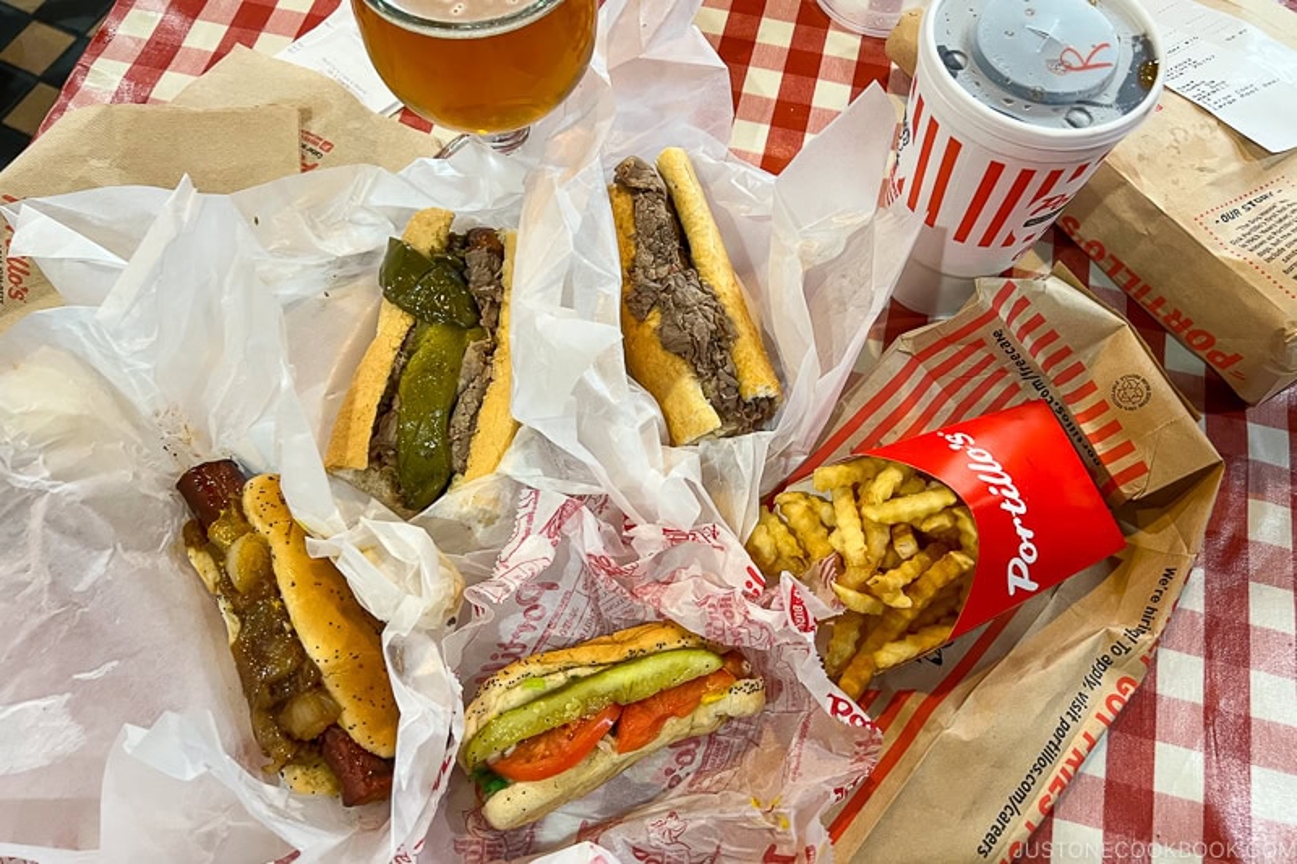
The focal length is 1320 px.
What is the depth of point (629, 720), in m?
0.605
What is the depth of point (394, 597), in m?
0.590
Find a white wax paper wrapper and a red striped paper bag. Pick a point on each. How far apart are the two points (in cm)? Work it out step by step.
White wax paper wrapper: at (688, 775), depth ~ 64.1 cm
Red striped paper bag: at (1067, 633), depth ~ 64.1 cm
Offset across the image ~ 19.7 cm
Depth offset = 64.1 - 64.1 = 0.0 cm
Distance = sqrt(offset across the image**2 + depth offset**2) = sqrt(19.7**2 + 0.0**2) = 19.7 cm
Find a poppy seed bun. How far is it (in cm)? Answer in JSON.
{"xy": [328, 621], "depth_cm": 61.4}
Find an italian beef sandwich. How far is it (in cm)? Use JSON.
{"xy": [432, 367], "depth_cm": 68.1}
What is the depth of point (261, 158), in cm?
74.8
